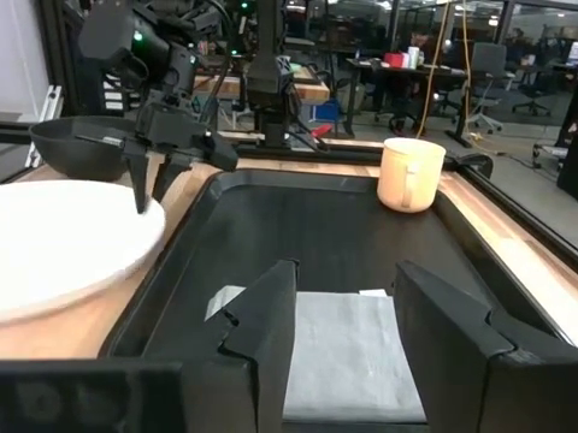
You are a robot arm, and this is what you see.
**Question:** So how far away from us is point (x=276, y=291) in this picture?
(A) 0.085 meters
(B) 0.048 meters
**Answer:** A

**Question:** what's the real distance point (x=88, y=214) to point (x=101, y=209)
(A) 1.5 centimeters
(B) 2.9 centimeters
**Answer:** A

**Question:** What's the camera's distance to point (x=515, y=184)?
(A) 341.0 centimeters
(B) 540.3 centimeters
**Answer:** A

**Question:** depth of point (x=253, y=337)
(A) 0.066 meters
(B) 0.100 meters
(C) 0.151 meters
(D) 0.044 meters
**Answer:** A

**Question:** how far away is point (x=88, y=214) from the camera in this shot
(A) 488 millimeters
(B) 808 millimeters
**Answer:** A

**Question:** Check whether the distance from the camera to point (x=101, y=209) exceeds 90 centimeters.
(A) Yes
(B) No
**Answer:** B

